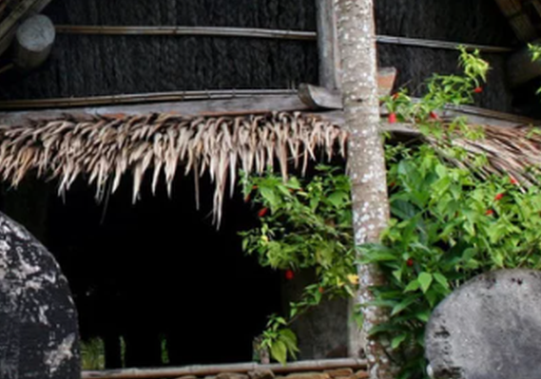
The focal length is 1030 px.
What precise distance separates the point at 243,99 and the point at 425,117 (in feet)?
6.83

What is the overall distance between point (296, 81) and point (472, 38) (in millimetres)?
1562

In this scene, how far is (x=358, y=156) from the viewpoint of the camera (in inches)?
196

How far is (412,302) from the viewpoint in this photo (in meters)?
4.67

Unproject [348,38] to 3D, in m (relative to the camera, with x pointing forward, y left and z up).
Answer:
(5.13, -0.38, 0.75)

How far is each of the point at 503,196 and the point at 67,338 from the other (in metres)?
2.26

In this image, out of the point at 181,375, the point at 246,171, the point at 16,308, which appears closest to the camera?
the point at 16,308

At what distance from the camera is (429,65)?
7.72 m

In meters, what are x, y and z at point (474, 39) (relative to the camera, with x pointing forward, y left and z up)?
(7.95, -1.56, 1.14)

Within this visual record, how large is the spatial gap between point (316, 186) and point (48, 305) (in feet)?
5.44

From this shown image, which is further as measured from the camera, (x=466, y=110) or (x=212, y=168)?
(x=466, y=110)

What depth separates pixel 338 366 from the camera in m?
6.51

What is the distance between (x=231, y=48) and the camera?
23.9ft

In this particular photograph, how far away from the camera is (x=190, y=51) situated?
7252 millimetres

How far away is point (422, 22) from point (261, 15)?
1.26 meters

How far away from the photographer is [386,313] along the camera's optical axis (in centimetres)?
478

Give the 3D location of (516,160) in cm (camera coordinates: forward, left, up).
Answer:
(649, -154, 18)

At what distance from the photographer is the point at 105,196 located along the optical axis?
8346 mm

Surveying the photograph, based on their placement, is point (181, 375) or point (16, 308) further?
point (181, 375)

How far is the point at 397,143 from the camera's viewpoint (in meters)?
6.30

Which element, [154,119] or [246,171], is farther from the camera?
[154,119]

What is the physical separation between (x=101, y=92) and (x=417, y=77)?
2.32 m

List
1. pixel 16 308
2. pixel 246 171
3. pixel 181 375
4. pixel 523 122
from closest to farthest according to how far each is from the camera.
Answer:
pixel 16 308 → pixel 246 171 → pixel 181 375 → pixel 523 122
